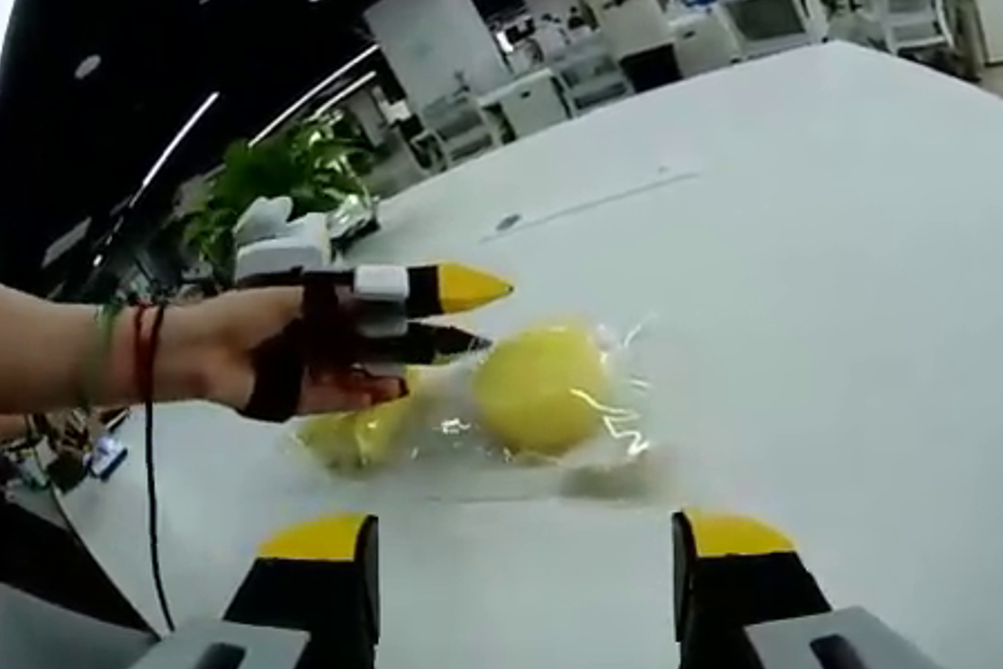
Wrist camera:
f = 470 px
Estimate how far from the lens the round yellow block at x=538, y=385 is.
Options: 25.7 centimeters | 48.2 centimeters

25.7 centimeters

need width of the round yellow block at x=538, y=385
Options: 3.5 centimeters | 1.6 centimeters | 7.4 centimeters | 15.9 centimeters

7.4 centimeters

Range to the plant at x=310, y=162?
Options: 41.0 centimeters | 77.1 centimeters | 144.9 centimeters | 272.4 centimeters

77.1 centimeters

